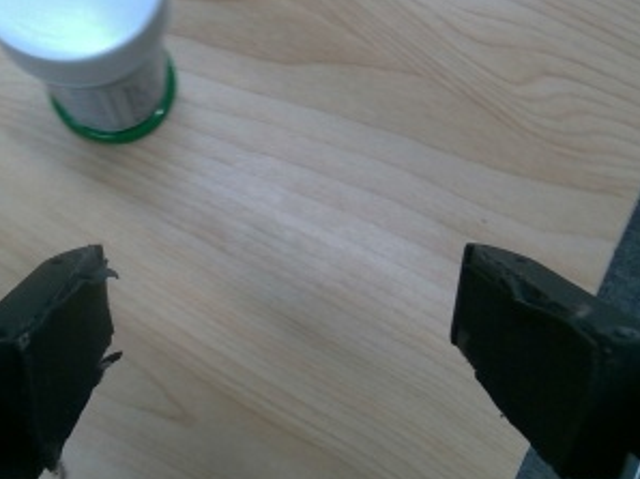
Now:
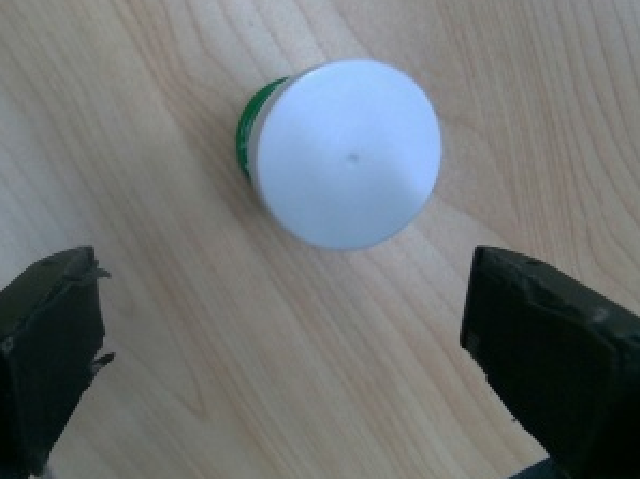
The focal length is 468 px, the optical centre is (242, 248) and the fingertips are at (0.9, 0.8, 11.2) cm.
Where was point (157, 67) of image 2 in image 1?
out of view
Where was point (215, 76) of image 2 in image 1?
[9, 70]
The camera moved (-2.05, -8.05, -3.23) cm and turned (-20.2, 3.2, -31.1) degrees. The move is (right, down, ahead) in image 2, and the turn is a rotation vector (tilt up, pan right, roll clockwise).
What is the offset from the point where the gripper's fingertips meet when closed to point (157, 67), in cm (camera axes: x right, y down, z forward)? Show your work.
Same point in image 1: out of view, so can't triangulate
Estimated depth: about 14.1 cm
Right of the camera = (x - centre x) * depth / focal length = (157 - 242) * 14.1 / 468 = -2.6 cm
Down from the camera = (y - centre y) * depth / focal length = (67 - 248) * 14.1 / 468 = -5.5 cm
From the fingertips = (right, down, depth) - fingertips = (-2.6, -5.5, 14.1) - (0.9, 0.8, 11.2) = (-3.5, -6.3, 2.9) cm
Would closing now pinch that exact spot? no
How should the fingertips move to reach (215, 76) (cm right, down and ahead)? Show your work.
Same point in image 1: (9, 70)
Lens distortion: small
With the camera's turn undone = (9, 70) rotated by (20.2, -3.2, 31.1) degrees = (123, -311)
Shift in y = -311 - 76 = -387 px
Pixels from centre = -311 - 248 = -559 px
Depth = (focal length * move down - pixels from centre * move ahead) / shift = (468 * (-8.05) - (-559) * (-3.23)) / (-387) = (-3767.4 - 1805.57) / (-387) = -5572.97 / (-387) = 14.4 cm
Right of the camera = (x - centre x) * depth / focal length = (215 - 242) * 14.4 / 468 = -0.8 cm
Down from the camera = (y - centre y) * depth / focal length = (76 - 248) * 14.4 / 468 = -5.3 cm
From the fingertips = (right, down, depth) - fingertips = (-0.8, -5.3, 14.4) - (0.9, 0.8, 11.2) = (-1.7, -6.1, 3.2) cm
Would closing now pinch that exact spot? no
